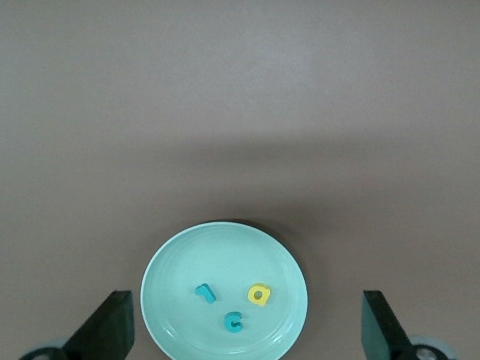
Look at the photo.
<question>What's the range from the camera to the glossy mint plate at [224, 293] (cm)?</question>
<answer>About 47.8 cm</answer>
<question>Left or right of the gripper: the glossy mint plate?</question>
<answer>Left</answer>
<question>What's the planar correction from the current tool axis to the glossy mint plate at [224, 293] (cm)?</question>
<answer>Left 5.0 cm / down 13.9 cm</answer>
